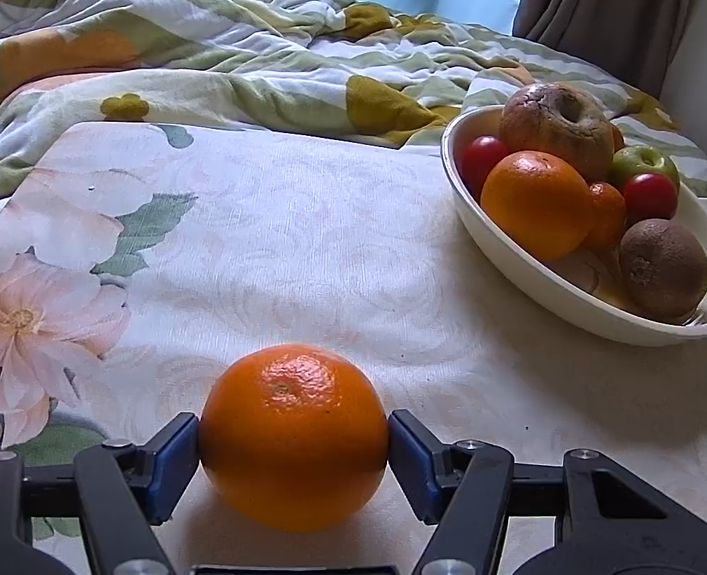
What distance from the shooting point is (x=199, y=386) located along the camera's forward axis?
18.7 centimetres

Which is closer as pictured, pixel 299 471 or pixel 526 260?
pixel 299 471

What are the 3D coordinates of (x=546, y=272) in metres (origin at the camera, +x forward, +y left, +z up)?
(0.210, -0.081, 0.007)

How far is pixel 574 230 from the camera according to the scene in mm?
237

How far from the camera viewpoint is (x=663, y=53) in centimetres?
116.6

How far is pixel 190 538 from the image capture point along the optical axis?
14.7 centimetres

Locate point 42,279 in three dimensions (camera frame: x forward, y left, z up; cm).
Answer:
(20.8, 14.1, 0.5)

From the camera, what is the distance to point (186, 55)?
758 millimetres

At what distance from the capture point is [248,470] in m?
0.12

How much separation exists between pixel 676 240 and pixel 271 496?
0.23m

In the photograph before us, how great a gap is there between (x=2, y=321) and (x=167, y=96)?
52.4cm

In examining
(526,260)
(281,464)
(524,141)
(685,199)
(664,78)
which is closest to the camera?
(281,464)

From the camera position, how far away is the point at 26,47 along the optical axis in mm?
638

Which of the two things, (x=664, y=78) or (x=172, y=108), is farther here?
(x=664, y=78)

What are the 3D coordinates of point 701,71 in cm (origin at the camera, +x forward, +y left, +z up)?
(104.0, -91.1, 55.1)

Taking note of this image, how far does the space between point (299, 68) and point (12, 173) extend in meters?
0.43

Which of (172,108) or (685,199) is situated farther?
(172,108)

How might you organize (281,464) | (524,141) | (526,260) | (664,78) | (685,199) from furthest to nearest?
(664,78)
(685,199)
(524,141)
(526,260)
(281,464)

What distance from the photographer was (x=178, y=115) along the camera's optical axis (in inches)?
24.57

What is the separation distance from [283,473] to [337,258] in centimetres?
13.8

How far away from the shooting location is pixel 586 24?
3.985 feet

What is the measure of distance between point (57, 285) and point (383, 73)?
776 mm

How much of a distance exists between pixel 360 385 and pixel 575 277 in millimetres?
168
